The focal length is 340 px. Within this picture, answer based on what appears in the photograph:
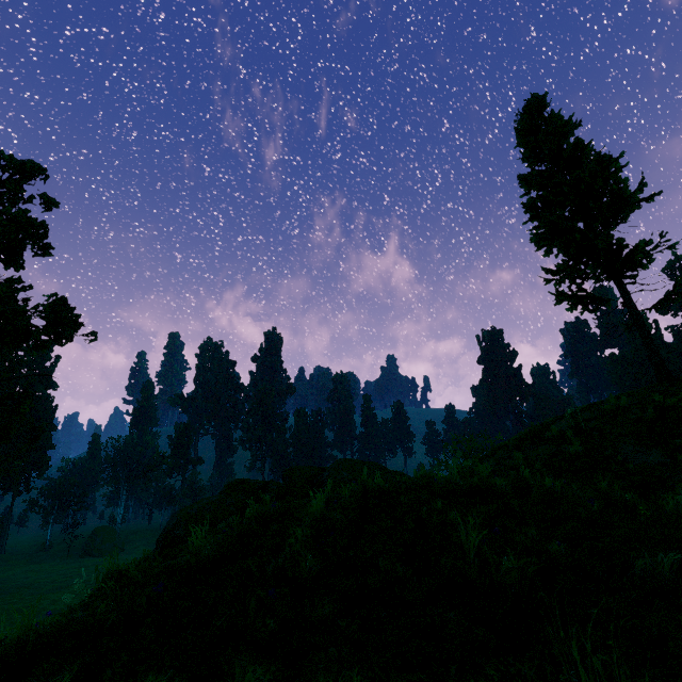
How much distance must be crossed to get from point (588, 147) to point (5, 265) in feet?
111

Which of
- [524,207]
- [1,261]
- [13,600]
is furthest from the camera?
[13,600]

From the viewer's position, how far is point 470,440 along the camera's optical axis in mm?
48500

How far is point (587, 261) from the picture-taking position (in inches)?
592

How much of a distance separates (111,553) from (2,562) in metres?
17.9

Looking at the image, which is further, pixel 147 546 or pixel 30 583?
pixel 147 546

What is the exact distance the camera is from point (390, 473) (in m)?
12.1

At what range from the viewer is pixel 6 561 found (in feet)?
206

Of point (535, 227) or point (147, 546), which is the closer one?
point (535, 227)

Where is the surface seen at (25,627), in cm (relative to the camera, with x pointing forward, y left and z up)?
(350, 324, -294)

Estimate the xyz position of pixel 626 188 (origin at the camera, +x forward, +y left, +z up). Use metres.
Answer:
(14.19, -11.86, 6.36)

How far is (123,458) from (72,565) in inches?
874

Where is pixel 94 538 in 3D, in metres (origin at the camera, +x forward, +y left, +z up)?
(67.62, 48.92, -39.20)

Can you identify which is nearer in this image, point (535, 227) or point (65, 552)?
point (535, 227)

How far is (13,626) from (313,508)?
50435 mm

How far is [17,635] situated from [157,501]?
298ft

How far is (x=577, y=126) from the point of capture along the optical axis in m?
17.4

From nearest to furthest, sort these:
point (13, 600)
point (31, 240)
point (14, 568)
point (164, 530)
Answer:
point (164, 530)
point (31, 240)
point (13, 600)
point (14, 568)

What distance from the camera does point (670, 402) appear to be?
9.43 m

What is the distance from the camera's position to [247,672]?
2.04 meters

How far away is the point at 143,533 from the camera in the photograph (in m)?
75.8

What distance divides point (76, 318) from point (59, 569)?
2315 inches

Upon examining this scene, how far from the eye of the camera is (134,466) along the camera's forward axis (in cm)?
7806
